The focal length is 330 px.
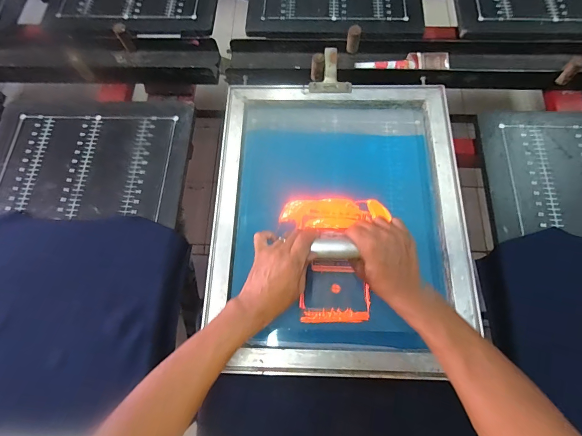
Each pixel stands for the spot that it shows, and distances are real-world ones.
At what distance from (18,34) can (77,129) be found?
0.356 m

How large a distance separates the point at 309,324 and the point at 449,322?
0.712ft

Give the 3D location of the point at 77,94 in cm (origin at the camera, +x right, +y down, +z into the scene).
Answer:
(-43.7, -25.2, 67.5)

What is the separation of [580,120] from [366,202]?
0.454 metres

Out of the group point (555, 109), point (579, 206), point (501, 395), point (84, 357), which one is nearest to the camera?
point (501, 395)

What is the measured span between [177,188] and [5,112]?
40.5 centimetres

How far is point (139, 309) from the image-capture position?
53.1 cm

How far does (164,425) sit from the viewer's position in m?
0.356

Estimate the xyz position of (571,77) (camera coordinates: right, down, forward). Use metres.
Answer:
(0.525, -0.263, 0.618)

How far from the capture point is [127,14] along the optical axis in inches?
29.34

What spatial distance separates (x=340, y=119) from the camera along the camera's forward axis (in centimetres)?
64.1

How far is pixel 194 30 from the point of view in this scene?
2.398ft

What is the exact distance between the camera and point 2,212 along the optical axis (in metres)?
0.596

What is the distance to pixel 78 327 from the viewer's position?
520 millimetres

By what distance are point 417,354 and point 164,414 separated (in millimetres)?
339

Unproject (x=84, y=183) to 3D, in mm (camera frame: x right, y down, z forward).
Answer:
(-388, -65, 620)

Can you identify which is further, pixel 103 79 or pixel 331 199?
pixel 103 79

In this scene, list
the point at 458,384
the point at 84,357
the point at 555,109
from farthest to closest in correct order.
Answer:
the point at 555,109 → the point at 84,357 → the point at 458,384

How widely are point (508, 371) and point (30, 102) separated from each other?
90.9 cm

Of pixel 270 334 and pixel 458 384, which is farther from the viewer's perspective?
pixel 270 334

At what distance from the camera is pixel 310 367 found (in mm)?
479

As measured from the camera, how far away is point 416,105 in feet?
2.088

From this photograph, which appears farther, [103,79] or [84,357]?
[103,79]
